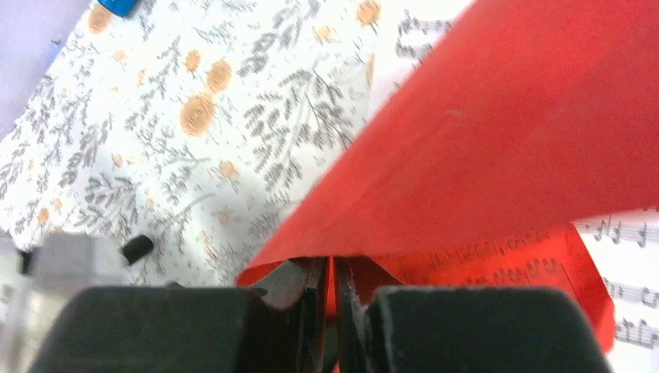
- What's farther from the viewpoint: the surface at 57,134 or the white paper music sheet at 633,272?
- Of the surface at 57,134 and the white paper music sheet at 633,272, the one sitting further away is the surface at 57,134.
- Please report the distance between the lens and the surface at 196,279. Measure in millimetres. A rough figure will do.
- The surface at 196,279 is at a depth of 288 millimetres.
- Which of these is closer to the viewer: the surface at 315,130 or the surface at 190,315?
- Of the surface at 315,130 and the surface at 190,315, nearest the camera position is the surface at 190,315.
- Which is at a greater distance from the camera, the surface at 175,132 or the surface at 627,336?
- When the surface at 175,132 and the surface at 627,336 are compared by camera distance, the farther is the surface at 175,132.
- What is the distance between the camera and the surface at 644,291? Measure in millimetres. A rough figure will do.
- The estimated depth of the surface at 644,291 from the camera is 178 millimetres.
